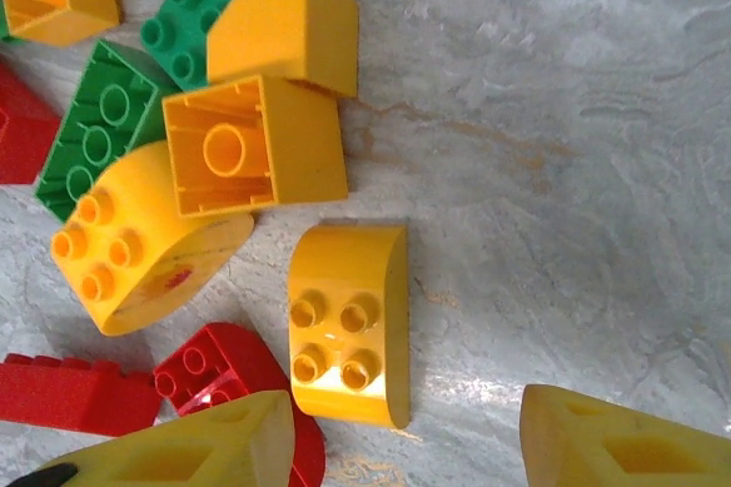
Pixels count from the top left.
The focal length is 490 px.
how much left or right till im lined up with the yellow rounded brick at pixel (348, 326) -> 1.5cm to the left.
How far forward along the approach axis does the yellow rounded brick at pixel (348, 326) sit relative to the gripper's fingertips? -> Approximately 4.0cm.
